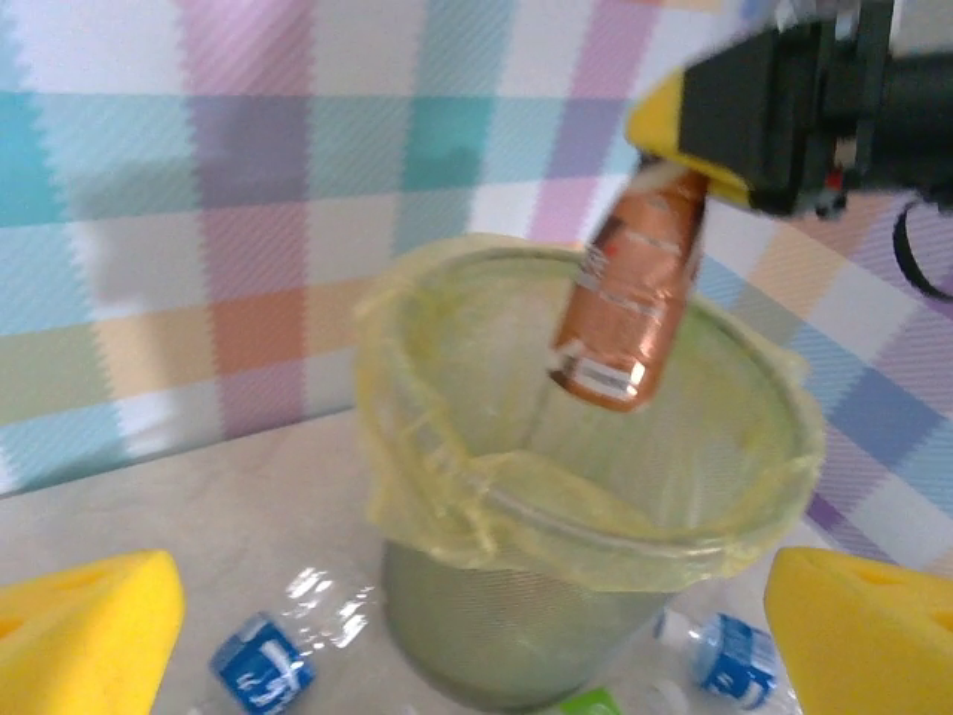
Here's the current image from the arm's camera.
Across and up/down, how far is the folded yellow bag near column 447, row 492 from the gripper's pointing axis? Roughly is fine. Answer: left by 1 cm; down by 10 cm
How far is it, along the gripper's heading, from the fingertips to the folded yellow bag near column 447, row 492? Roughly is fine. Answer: 15 cm
